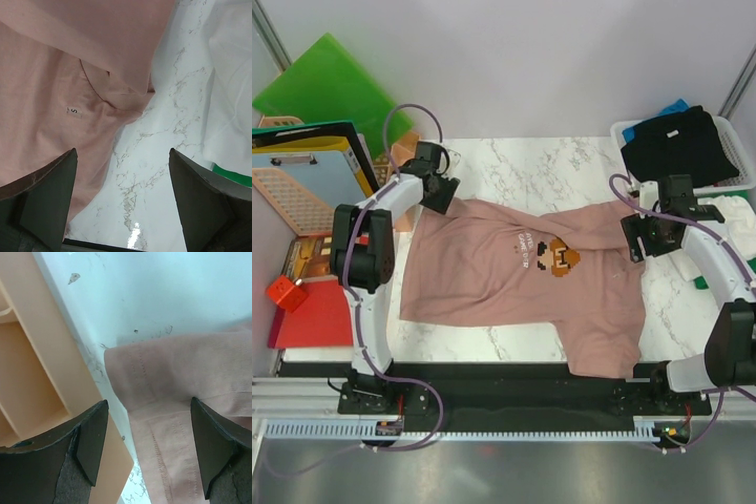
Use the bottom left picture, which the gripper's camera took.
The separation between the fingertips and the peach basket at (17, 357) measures 10 cm.
